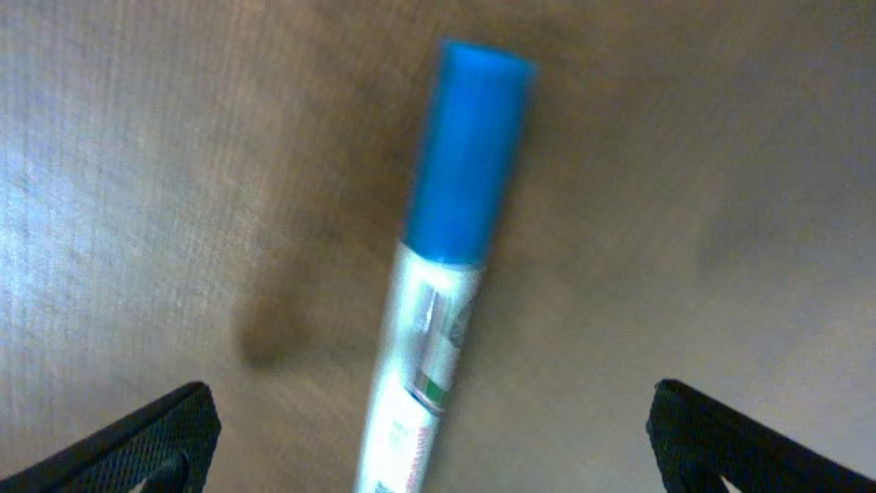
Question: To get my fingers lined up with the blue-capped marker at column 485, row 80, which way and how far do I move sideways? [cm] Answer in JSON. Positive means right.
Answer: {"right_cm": 0.9}

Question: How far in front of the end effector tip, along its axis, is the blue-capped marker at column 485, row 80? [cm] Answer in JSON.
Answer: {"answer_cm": 0.9}

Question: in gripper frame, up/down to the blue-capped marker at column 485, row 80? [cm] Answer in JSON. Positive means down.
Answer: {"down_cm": -6.5}

